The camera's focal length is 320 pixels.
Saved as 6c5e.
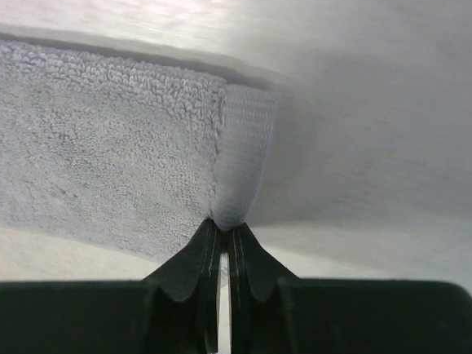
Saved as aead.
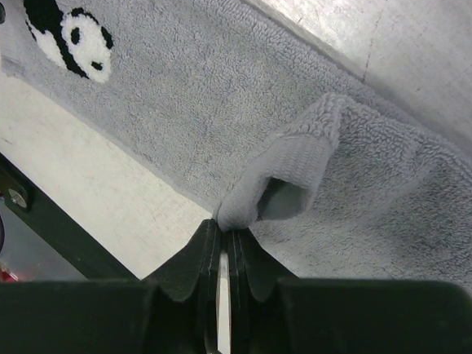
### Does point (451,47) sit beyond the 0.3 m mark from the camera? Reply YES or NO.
NO

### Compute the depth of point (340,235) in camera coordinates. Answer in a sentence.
Seen from the camera, point (340,235) lies at a depth of 0.17 m.

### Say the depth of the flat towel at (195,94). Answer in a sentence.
The flat towel at (195,94) appears at a camera distance of 0.17 m.

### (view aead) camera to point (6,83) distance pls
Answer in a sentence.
From where the picture was taken, point (6,83) is about 0.26 m away.

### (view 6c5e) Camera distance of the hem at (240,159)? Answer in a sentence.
The image puts the hem at (240,159) at a depth of 0.11 m.

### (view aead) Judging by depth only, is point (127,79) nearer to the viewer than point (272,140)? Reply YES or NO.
NO

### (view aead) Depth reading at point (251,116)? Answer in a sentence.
Point (251,116) appears at a camera distance of 0.16 m.

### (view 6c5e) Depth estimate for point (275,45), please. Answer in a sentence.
From the lens, point (275,45) is about 0.09 m away.

